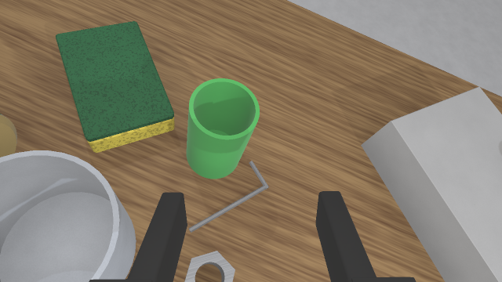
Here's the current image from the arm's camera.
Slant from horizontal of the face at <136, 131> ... 89°
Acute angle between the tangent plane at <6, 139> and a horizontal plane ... 90°
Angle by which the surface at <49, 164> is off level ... 90°
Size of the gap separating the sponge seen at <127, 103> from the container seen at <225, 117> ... 1.7 centimetres
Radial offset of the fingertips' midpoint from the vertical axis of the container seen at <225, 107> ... 7.5 centimetres
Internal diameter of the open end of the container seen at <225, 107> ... 4.1 centimetres
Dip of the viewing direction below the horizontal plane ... 62°
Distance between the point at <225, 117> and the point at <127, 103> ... 7.8 centimetres
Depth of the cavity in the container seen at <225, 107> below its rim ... 7.2 centimetres
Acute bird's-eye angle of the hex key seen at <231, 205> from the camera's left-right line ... 33°
